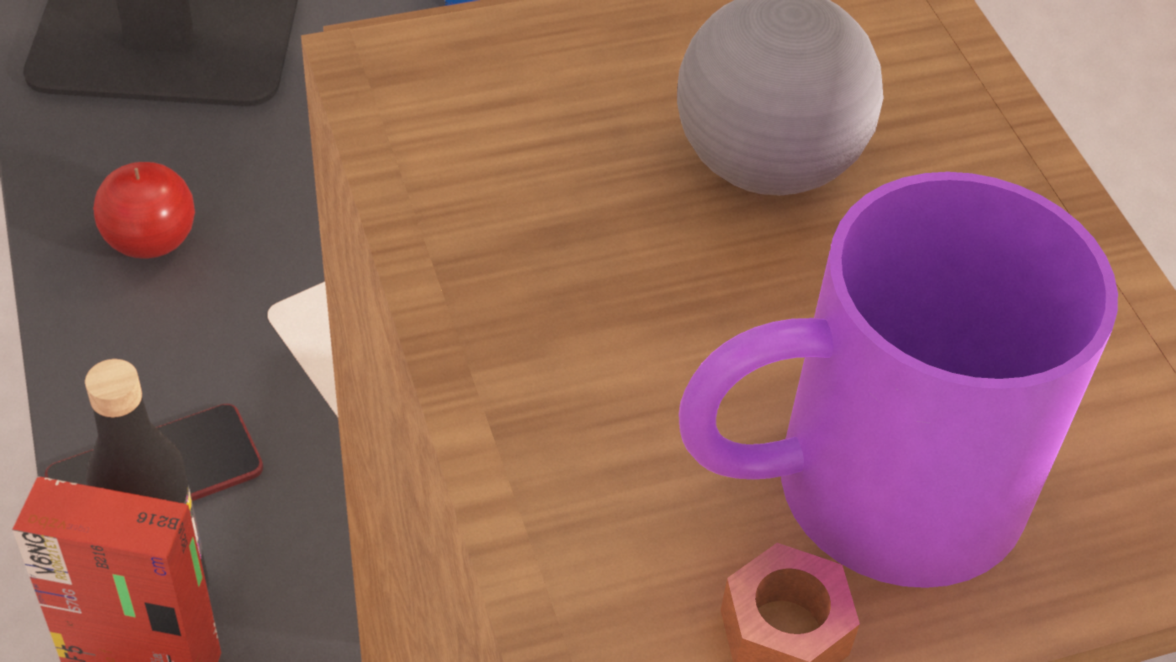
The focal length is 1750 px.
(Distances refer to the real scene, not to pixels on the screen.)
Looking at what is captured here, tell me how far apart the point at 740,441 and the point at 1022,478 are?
93 millimetres

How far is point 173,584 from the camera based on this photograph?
3.392 ft

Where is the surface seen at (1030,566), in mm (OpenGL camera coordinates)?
(126, -67, -498)

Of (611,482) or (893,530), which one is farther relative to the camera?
(611,482)

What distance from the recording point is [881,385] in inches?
17.14

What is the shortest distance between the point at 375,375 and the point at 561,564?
15.6cm

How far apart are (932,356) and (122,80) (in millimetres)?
1130

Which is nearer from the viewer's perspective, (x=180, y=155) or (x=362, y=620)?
(x=362, y=620)

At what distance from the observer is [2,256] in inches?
96.67

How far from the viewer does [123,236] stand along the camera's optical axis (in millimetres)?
1349

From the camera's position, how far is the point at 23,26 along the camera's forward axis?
1.56 m

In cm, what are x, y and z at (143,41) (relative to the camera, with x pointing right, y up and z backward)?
(-38.8, 25.3, -152.6)

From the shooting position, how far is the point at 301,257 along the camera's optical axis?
1.40 meters

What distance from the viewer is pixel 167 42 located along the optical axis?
5.007ft

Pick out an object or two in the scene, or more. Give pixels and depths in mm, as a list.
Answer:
- ball (779, 93): 537 mm
- box (116, 575): 1038 mm

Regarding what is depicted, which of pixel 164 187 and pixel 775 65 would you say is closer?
pixel 775 65

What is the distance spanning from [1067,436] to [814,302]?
0.09 m

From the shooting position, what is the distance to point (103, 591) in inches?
41.55
